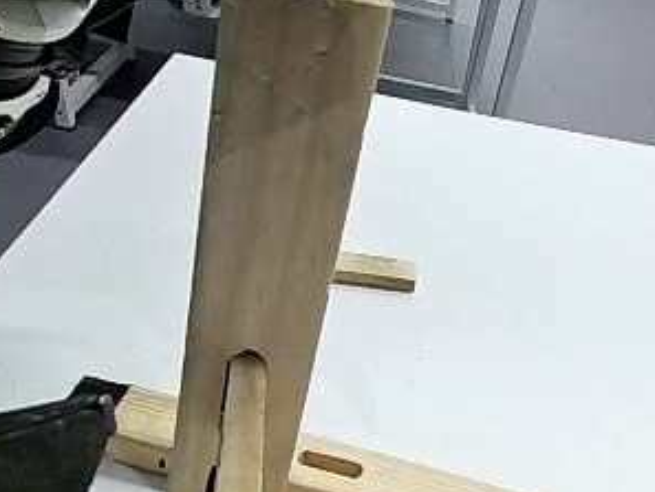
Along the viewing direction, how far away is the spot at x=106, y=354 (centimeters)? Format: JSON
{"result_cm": 39.9}
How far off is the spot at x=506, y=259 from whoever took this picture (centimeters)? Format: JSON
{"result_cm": 52.8}
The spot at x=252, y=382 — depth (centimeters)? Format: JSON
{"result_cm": 17.6}
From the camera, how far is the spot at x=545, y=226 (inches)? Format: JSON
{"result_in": 22.8}
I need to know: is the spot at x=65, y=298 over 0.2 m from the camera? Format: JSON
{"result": true}
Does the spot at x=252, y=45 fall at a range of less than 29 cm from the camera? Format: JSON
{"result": true}
